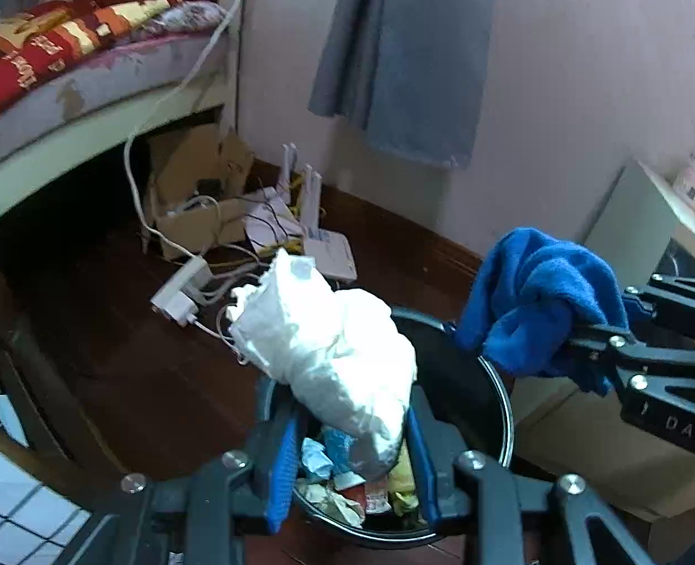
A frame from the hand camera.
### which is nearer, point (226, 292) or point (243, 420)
Point (243, 420)

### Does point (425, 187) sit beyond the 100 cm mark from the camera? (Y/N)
N

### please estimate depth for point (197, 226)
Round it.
69 cm

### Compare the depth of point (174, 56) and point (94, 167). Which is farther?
Point (94, 167)

